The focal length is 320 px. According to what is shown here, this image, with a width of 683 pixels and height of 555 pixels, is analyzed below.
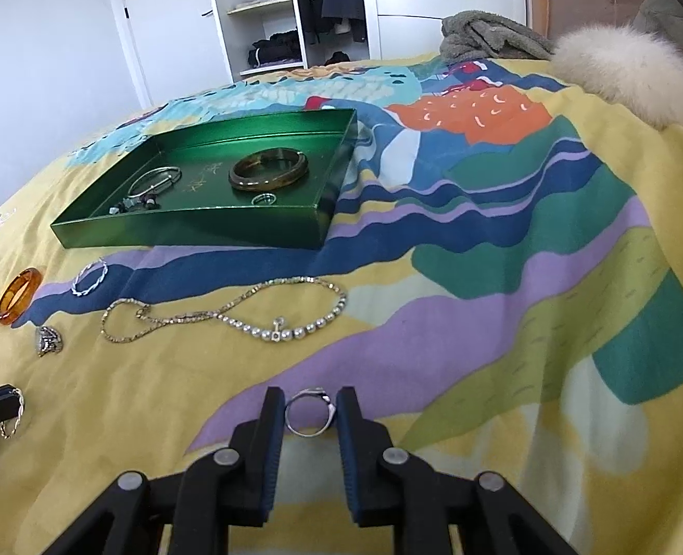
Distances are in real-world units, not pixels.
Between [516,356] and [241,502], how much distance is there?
0.402 feet

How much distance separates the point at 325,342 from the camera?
0.15 meters

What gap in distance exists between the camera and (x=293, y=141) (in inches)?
13.87

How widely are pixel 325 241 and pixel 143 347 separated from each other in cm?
13.5

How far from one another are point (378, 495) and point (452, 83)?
62.3 centimetres

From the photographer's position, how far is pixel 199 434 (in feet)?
0.40

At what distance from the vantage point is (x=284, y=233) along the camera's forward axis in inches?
8.04

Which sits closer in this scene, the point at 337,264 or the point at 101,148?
the point at 337,264

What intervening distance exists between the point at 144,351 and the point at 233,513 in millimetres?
139

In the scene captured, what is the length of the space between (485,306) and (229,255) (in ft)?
0.54

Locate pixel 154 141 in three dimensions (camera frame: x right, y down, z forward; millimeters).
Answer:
(-270, -212, 386)

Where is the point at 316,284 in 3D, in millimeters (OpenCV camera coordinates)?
(-14, 4, 184)

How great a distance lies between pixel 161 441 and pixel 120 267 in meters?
0.16

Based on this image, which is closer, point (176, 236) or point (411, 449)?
point (411, 449)

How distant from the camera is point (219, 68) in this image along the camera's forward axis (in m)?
1.78

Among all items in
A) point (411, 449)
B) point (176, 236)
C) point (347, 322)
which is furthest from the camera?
point (176, 236)

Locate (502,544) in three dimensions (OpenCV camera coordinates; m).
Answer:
(0.035, 0.053, 0.042)

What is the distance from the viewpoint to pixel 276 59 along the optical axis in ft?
4.59

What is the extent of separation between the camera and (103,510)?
0.04m

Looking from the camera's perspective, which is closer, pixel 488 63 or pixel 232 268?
pixel 232 268

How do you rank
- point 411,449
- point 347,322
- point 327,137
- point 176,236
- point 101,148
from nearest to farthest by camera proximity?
point 411,449, point 347,322, point 176,236, point 327,137, point 101,148

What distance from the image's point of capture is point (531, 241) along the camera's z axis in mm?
163

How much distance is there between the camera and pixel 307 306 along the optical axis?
17.2 centimetres
